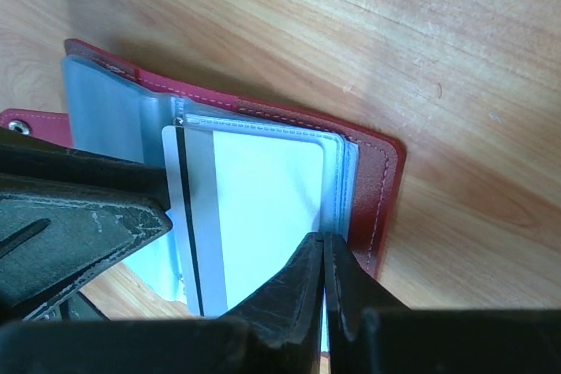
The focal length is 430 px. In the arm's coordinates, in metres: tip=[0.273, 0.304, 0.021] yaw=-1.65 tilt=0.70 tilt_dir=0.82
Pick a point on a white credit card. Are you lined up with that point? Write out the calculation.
White credit card: at (266, 203)
Spot straight below the gripper: (326, 228)
Offset right in the image ≈ -0.014 m
Offset up in the image ≈ 0.014 m
Image right, in the arm's axes = (cos(yaw), sin(yaw)) = (cos(-1.65), sin(-1.65)) = (-0.079, -0.997)
Image up, in the arm's axes = (-sin(yaw), cos(yaw)) = (0.997, -0.079)
Move = offset right × image right + offset up × image up = -0.014 × (-0.079, -0.997) + 0.014 × (0.997, -0.079) = (0.015, 0.013) m
Target = tip + move = (0.273, 0.304) + (0.015, 0.013) = (0.288, 0.317) m
Length of the move = √(0.015² + 0.013²) = 0.01985 m
Lined up (within 0.02 m)? 0.01985 < 0.02, so yes
